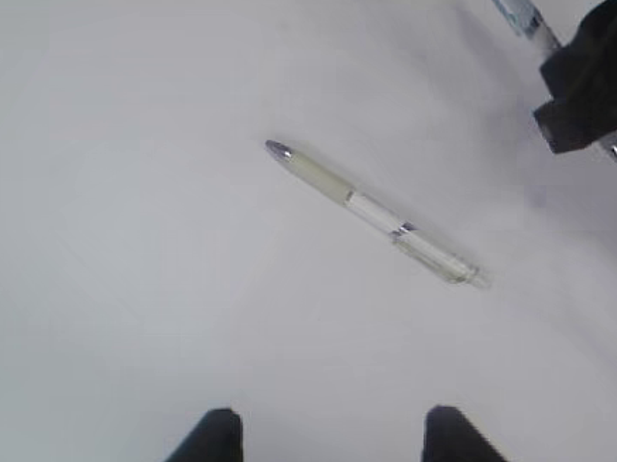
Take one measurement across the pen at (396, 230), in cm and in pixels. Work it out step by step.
Physical size ≈ 14.6 cm
Edges: (265, 145), (483, 287)
Size in the image = √((483 − 265)² + (287 − 145)²) = 260 px
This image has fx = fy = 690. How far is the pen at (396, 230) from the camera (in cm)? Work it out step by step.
Depth = focal length × physical size ÷ size in the image = 690 × 14.6 ÷ 260 = 38.7 cm
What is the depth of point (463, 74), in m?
0.408
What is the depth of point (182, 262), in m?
0.374
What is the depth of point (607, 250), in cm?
40.9
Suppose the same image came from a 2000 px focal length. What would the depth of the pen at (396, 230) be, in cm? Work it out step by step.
Depth = focal length × physical size ÷ size in the image = 2000 × 14.6 ÷ 260 = 112.3 cm
